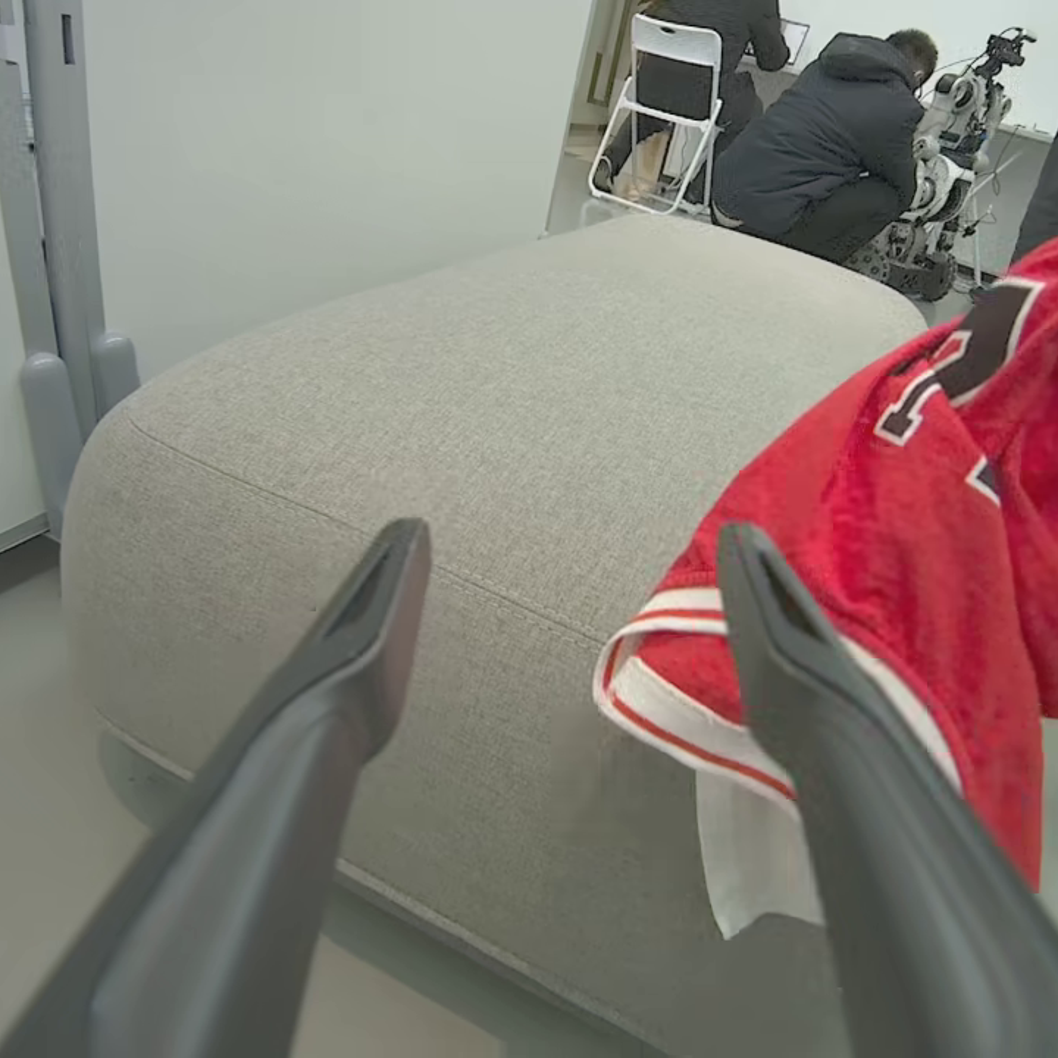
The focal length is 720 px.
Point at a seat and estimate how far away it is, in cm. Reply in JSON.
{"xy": [659, 38], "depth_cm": 261.2}
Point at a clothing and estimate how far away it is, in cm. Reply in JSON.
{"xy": [952, 494], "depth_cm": 21.1}
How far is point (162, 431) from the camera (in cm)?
39.3
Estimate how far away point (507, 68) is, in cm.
106.0
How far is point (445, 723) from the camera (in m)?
0.338
